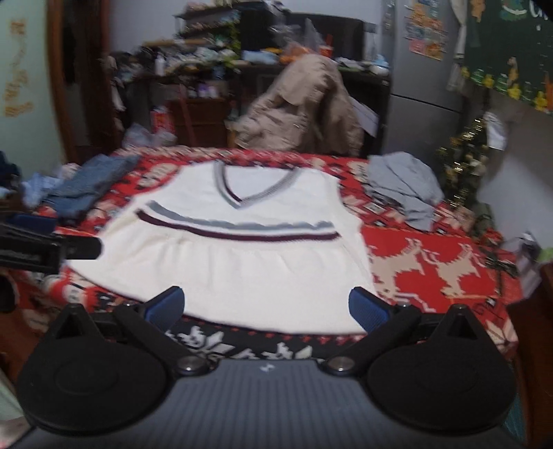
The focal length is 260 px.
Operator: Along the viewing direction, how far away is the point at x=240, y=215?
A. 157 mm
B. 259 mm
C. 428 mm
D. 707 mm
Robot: C.
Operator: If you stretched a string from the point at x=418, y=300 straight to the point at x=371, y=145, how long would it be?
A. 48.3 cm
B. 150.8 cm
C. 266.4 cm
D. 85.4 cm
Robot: B.
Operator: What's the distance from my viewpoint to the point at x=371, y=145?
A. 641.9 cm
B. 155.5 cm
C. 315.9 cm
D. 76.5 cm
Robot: B.
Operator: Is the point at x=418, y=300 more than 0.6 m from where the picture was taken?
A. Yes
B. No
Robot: B.
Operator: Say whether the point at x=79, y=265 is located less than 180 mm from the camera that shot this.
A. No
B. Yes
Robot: A.
